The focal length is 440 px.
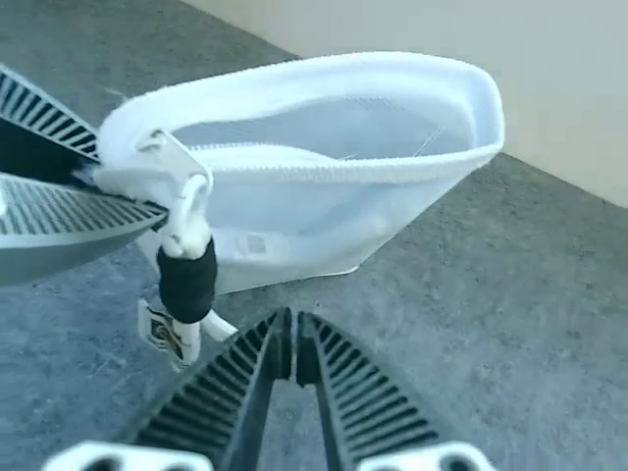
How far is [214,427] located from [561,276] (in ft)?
1.193

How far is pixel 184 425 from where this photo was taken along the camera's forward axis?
8.4 cm

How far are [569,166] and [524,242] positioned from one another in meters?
0.125

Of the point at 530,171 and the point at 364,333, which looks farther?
the point at 530,171

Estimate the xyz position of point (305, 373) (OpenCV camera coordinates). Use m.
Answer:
(-0.005, 0.036, 0.115)

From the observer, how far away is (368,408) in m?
0.089

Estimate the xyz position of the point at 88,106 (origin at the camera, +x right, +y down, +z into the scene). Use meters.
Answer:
(-0.204, -0.112, 0.385)

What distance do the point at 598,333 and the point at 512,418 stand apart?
0.116m

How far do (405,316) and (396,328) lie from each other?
13mm

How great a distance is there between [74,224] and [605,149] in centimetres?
47.0

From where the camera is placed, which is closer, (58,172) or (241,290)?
(58,172)

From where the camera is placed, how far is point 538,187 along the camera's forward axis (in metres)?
0.440

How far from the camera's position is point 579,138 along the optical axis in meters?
0.436

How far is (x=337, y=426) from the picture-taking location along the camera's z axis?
8.5cm

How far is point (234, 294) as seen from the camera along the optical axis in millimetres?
300

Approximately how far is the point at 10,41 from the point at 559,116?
538 mm

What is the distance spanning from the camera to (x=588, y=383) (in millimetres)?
316

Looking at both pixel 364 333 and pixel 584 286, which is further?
pixel 584 286

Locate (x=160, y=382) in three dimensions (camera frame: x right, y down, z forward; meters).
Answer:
(-0.094, 0.084, 0.256)

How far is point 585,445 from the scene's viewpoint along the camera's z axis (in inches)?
11.27

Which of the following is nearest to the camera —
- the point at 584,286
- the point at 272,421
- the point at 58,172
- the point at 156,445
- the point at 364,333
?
the point at 156,445

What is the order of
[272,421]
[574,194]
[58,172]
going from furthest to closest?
1. [574,194]
2. [272,421]
3. [58,172]

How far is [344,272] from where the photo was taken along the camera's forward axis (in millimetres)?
323
